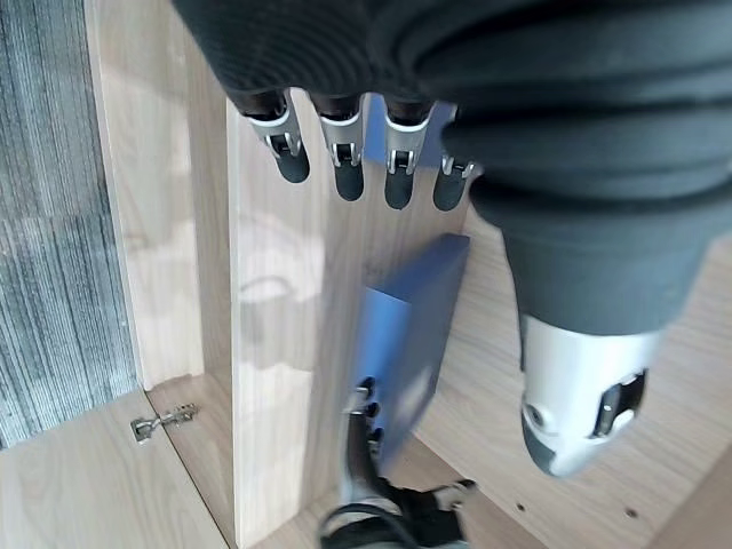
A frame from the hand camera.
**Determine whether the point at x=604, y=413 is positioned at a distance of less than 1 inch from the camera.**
no

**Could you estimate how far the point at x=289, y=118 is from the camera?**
Estimated at 13.1 centimeters.

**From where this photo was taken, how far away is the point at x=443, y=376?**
The point at x=443, y=376 sits about 58.9 centimeters away.

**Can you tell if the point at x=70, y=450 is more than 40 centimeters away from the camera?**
yes

